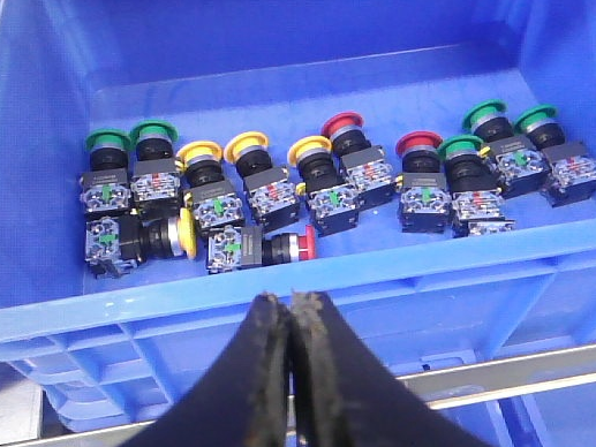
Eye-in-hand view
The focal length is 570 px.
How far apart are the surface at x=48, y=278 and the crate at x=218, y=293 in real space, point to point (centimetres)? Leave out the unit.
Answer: 15.9
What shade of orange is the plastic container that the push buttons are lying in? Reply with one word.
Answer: Blue
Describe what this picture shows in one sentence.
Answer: A dark gripper reaches toward a blue plastic container holding push buttons with green, yellow and red caps.
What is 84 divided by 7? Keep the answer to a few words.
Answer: It is 12.
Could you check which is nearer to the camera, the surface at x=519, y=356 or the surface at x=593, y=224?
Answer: surface at x=593, y=224
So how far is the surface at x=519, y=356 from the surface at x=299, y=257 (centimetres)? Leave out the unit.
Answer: 15.5
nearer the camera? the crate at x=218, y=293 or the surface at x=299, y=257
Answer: crate at x=218, y=293
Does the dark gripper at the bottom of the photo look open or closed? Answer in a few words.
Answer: It looks closed.
